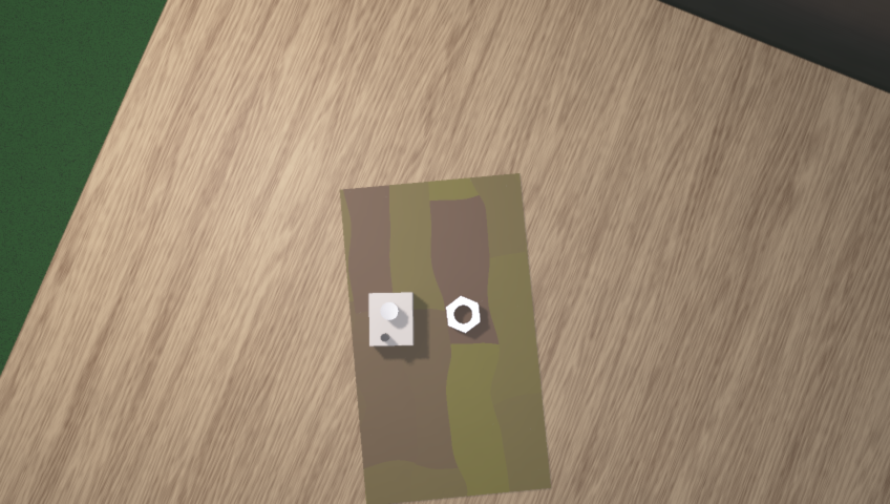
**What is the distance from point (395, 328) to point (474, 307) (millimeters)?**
roughly 102 mm

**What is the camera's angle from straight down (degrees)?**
roughly 4°

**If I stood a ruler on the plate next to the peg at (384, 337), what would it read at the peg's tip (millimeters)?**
roughly 21 mm

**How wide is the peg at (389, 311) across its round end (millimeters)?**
roughly 21 mm

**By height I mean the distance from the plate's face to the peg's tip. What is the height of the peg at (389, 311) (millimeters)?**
roughly 23 mm

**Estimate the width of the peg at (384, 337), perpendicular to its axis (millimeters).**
roughly 10 mm

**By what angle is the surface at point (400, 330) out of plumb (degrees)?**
roughly 90°

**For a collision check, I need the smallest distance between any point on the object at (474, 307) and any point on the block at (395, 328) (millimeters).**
roughly 41 mm

